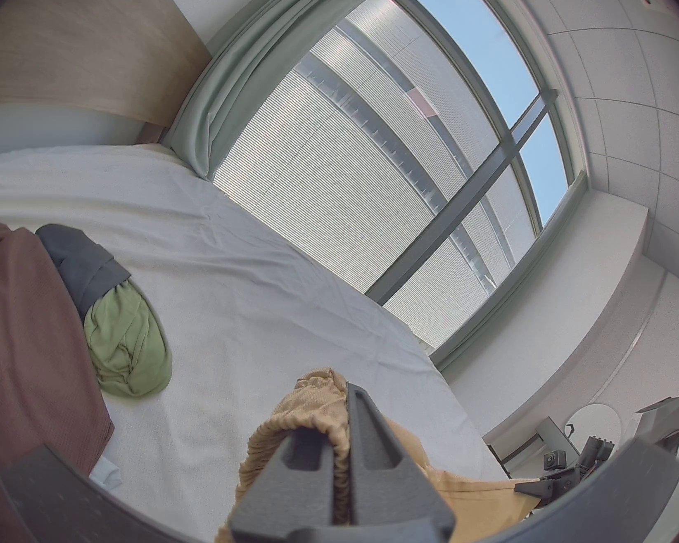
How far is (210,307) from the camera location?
1.160 ft

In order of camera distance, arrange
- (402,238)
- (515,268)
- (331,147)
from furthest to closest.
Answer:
(515,268), (402,238), (331,147)

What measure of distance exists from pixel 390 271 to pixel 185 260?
133.0 cm

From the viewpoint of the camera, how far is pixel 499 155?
1266mm

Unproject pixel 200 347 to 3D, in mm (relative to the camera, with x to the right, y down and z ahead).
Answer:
(-211, 114, 276)

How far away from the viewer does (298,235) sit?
1232 mm

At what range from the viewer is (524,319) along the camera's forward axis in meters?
1.521

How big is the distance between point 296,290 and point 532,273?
2192 mm

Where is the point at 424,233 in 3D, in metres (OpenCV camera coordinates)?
(0.610, -0.277, 1.462)

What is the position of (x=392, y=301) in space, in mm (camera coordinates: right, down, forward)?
(383, 214, 1522)

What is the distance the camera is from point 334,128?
101.0cm

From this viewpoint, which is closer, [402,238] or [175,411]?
[175,411]

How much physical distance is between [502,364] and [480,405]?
1.327 ft

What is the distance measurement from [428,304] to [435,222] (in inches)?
25.51

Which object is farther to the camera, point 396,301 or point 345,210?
point 396,301

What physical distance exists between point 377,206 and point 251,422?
4.175 feet

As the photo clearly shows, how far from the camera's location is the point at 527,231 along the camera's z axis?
1652 mm

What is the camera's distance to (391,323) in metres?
1.277

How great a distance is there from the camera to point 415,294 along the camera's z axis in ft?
5.102

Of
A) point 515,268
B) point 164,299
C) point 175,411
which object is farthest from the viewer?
point 515,268

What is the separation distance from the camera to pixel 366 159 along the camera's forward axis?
1135 mm

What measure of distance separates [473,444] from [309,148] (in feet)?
5.188
